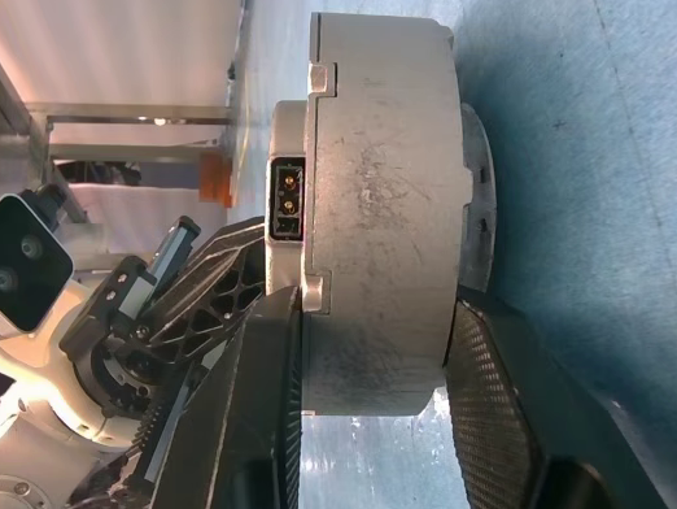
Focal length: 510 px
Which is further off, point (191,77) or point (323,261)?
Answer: point (191,77)
